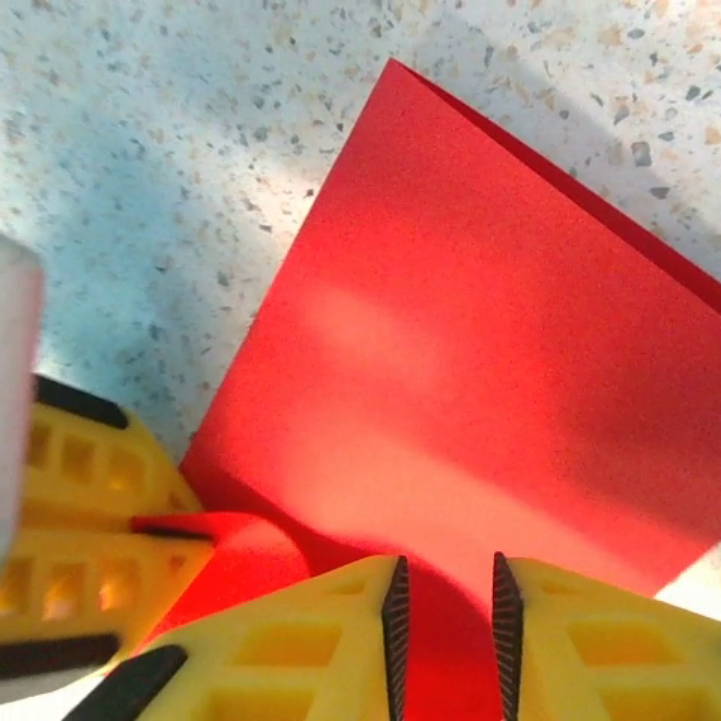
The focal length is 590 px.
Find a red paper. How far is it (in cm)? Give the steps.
Pixel: (475, 374)
Opposite edges: (270, 291), (670, 577)
Span in the image = √((670 - 270)² + (577 - 291)²) = 492 px
Actual span ≈ 10.4 cm
Distance = focal length · actual span / span in the image = 590 · 10.4 / 492 = 12.5 cm
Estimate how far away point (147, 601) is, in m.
0.12
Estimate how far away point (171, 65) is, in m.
0.14
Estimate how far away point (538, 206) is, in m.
0.11
